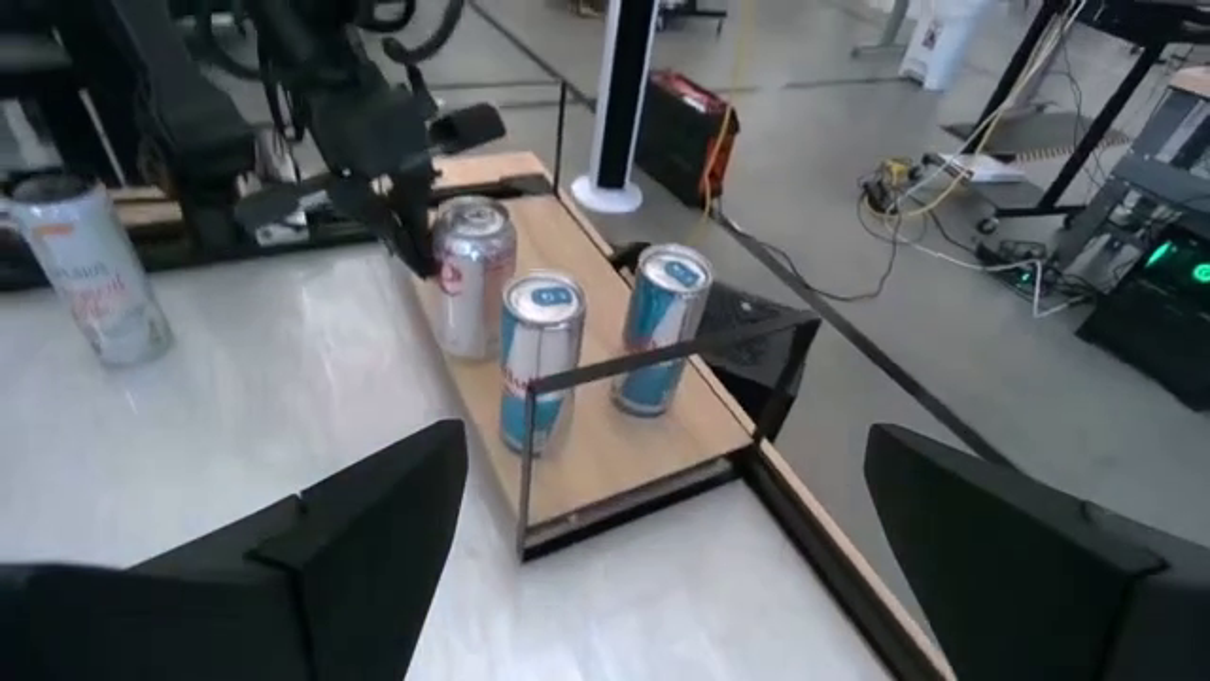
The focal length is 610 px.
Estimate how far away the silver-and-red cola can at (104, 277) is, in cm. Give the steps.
Physical span ≈ 15.7 cm
Endpoints: (38, 175), (155, 356)
Apparent span = sqrt((155 - 38)^2 + (356 - 175)^2) = 216 px
Depth = focal length * physical span / apparent span = 610 * 15.7 / 216 = 44.3 cm
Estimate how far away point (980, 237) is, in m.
2.637
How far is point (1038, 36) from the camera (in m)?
2.593
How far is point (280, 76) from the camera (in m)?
0.384
